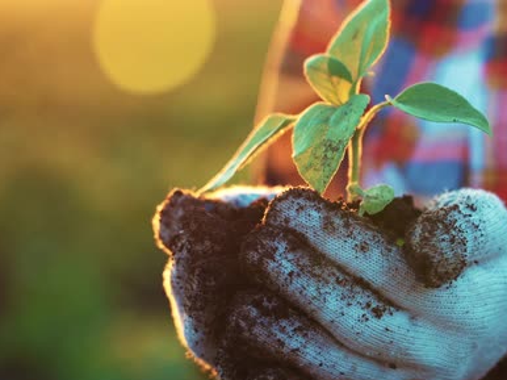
If I'm looking through this camera, how far away is the plant stem near 357,151, in millimetres? A rough figure will do. It's about 501 mm away.
From end to end, how long is the green leaf near 439,105, in millimetres? A rough figure will do. Around 45 mm long.
At what distance from the camera does the green leaf near 439,105 appear, in millimetres? A rough figure will do. Estimated at 461 mm.
